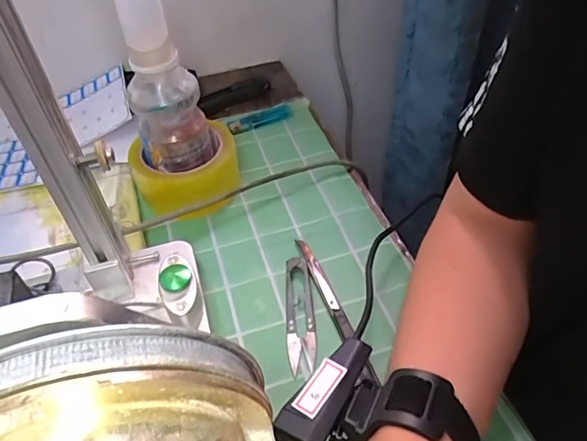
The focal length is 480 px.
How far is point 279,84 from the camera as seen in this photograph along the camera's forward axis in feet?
1.98

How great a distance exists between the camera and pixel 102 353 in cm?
14.2

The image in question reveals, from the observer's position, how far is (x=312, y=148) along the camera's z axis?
52.5cm

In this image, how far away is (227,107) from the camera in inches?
22.73

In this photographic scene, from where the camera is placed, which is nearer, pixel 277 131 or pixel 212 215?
pixel 212 215

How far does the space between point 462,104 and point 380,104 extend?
0.14 metres

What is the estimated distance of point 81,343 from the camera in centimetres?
14.3

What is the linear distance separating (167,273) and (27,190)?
0.23 m

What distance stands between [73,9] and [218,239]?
0.38 meters

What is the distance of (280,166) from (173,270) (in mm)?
198

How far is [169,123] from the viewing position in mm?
415

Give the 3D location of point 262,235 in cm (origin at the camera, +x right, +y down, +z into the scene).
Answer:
(-2.9, 1.4, 44.3)

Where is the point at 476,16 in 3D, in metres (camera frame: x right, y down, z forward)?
(0.214, -0.237, 0.558)

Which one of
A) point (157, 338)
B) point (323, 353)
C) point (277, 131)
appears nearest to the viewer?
point (157, 338)

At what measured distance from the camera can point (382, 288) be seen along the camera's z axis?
0.39 meters

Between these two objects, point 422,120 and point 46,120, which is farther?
point 422,120

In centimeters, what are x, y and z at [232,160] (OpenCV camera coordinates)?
(-5.7, -5.6, 44.9)

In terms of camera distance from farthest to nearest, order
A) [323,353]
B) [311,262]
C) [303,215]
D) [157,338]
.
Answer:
[303,215] → [311,262] → [323,353] → [157,338]

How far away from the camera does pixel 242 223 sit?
45.6 cm

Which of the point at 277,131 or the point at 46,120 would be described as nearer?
the point at 46,120

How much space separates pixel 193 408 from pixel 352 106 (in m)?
0.63

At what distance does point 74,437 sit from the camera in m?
0.13

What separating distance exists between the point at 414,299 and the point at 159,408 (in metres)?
0.20
